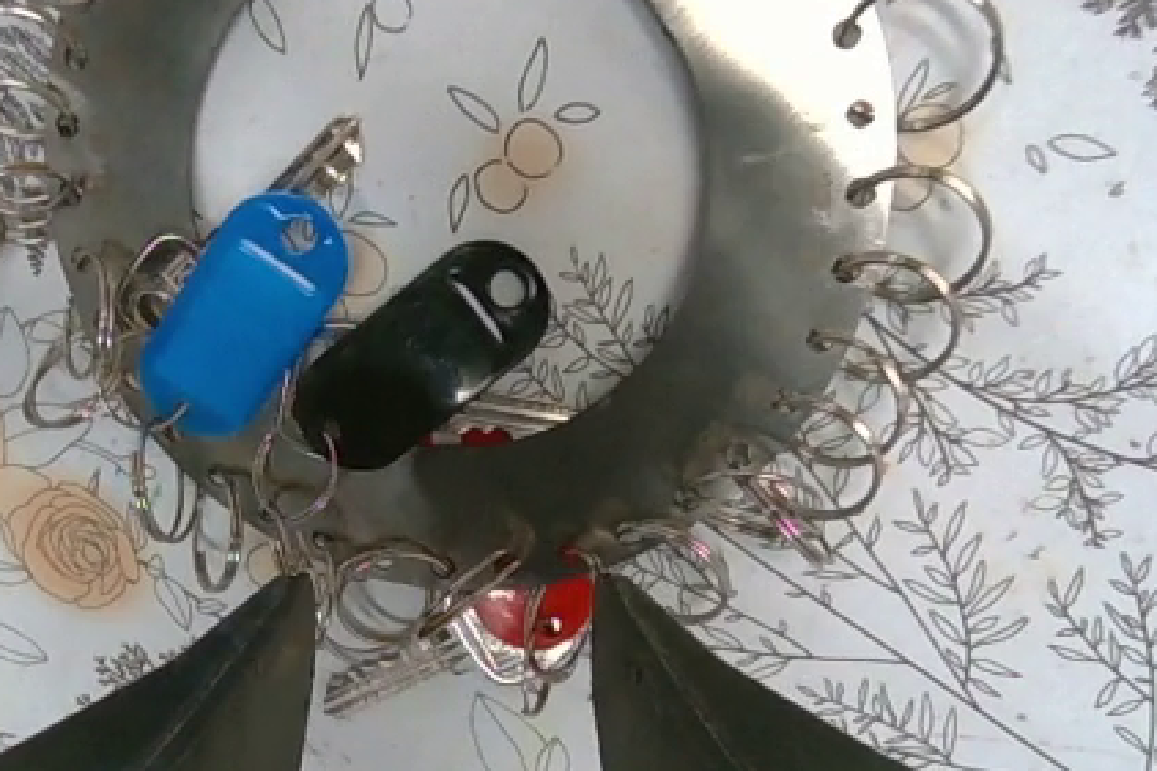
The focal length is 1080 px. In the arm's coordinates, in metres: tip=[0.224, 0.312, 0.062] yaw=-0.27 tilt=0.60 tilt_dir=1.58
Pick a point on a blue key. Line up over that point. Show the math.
Blue key: pixel (253, 303)
Where the gripper would land: (499, 501)
Gap right in the image ≈ -0.040 m
Gap up in the image ≈ 0.035 m
Image right, in the arm's axes = (cos(yaw), sin(yaw)) = (cos(-0.27), sin(-0.27)) = (0.964, -0.267)
Image up, in the arm's axes = (-sin(yaw), cos(yaw)) = (0.267, 0.964)
Move = gap right × image right + gap up × image up = -0.040 × (0.964, -0.267) + 0.035 × (0.267, 0.964) = (-0.029, 0.044) m
Target = tip + move = (0.224, 0.312) + (-0.029, 0.044) = (0.195, 0.356) m
Distance to move = √((-0.029)² + 0.044²) = 0.053 m
Lined up already (within 0.02 m)? 0.053 ≥ 0.02, so no
